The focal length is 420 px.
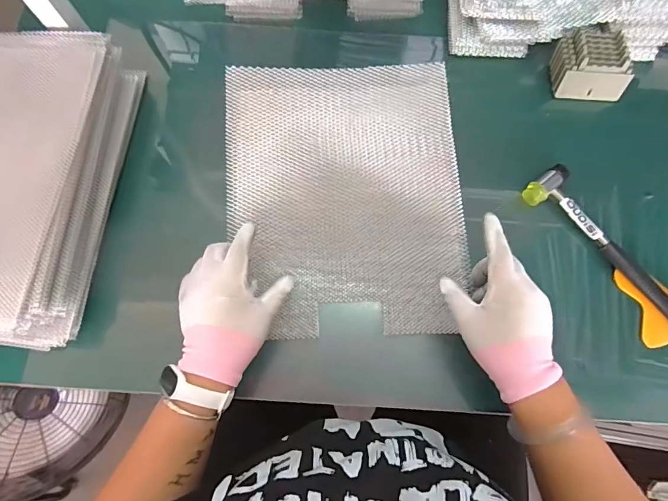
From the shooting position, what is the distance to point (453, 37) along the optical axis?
1.851ft

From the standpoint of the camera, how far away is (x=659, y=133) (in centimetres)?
71.5

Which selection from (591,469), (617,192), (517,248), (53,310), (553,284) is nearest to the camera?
(591,469)

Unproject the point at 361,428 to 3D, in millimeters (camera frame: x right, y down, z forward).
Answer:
(26, 166, 389)

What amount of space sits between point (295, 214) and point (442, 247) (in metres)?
0.176

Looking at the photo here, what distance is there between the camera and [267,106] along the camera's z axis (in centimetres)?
51.0

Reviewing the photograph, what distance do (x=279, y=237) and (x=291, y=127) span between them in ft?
0.449

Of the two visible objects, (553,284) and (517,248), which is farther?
(517,248)

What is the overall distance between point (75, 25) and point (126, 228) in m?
0.260

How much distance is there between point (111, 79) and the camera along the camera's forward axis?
512 millimetres

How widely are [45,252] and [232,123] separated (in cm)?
24.4

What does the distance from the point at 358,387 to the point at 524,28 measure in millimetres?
511

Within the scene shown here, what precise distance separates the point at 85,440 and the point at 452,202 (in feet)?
3.397

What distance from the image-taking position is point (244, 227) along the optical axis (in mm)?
450

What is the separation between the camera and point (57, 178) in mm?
453

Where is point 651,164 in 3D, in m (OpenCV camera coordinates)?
(0.559, -0.152, 0.724)

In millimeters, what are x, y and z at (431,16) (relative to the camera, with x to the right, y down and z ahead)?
(149, -356, 631)

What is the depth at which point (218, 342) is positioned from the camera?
1.338 ft

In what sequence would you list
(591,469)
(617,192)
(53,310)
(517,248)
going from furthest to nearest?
(517,248)
(617,192)
(53,310)
(591,469)

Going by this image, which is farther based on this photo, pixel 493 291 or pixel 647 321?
pixel 647 321

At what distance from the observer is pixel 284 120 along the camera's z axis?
0.512 metres

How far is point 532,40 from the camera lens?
54.8 cm

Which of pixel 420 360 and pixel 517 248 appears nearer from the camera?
pixel 420 360
